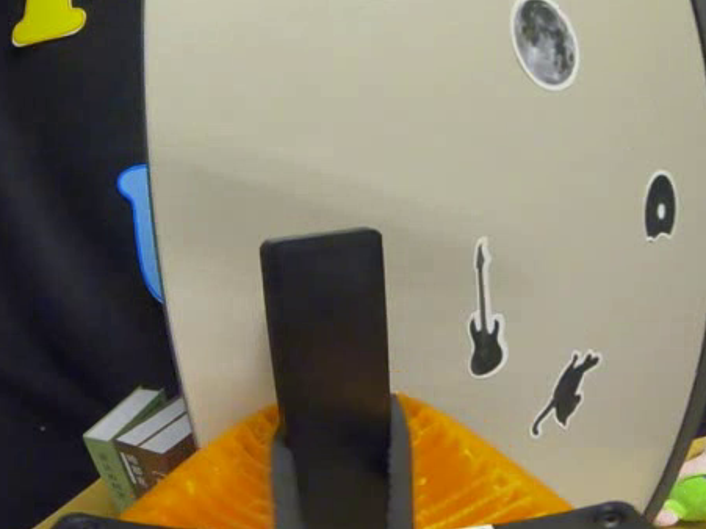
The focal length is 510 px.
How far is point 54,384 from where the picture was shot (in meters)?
0.899

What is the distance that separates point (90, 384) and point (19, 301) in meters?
0.233

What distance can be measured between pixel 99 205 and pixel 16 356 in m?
0.416

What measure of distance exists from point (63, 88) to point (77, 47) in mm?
94

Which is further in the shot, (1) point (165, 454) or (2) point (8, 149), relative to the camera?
(2) point (8, 149)

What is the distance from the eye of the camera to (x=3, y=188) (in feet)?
2.669

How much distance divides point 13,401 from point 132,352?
33.8cm

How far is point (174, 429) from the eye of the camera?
0.555 meters

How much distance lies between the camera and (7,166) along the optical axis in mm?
816

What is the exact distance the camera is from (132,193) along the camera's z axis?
84.4 centimetres

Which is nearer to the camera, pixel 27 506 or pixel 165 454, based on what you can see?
pixel 165 454

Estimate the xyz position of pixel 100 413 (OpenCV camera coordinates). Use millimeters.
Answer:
(-504, 372, 925)

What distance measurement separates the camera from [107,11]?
770 millimetres

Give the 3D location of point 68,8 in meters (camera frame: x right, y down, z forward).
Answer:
(-0.564, -0.544, 0.766)

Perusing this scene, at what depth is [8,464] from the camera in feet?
2.899

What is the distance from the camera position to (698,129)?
28.3cm
